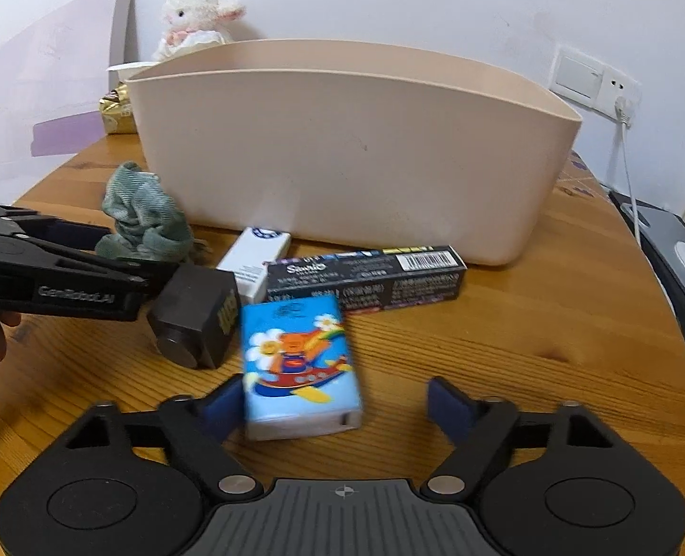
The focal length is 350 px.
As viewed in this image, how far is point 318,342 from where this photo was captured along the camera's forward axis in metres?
0.157

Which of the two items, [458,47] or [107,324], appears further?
[458,47]

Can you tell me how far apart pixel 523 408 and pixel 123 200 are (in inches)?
9.75

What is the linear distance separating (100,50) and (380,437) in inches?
31.71

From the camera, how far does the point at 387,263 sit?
19.6cm

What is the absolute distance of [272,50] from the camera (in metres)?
0.310

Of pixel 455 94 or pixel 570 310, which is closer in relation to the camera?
pixel 455 94

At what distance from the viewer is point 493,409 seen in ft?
0.279

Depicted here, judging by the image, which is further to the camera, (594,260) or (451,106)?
(594,260)

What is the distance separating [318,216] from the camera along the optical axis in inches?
8.48

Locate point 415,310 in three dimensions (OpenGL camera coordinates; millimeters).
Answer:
(43, -19, -205)

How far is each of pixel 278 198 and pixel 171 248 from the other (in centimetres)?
7.1

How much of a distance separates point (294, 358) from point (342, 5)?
0.571 m

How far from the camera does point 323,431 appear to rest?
0.457 feet

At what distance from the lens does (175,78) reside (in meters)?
0.156

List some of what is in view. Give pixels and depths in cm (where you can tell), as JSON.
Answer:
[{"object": "purple-and-white board", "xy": [47, 109]}, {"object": "bin", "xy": [346, 157], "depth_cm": 18.1}, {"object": "blue cartoon tissue pack", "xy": [294, 370], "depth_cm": 14.5}, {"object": "white box", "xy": [254, 264], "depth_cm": 20.4}, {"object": "long black box", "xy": [370, 275], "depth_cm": 18.9}, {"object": "cord", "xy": [624, 137]}]

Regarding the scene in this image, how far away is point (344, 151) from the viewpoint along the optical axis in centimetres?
17.8

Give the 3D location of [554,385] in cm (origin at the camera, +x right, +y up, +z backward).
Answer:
(12.0, -5.9, -16.8)
